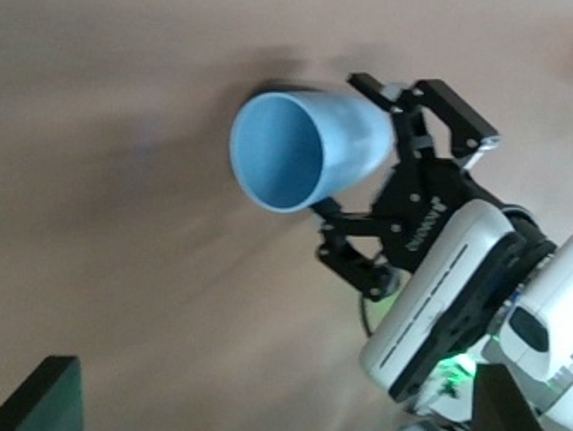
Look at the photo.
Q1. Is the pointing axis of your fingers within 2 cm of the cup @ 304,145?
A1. no

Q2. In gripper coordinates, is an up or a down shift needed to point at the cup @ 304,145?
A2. up

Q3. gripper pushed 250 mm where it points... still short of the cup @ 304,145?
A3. yes

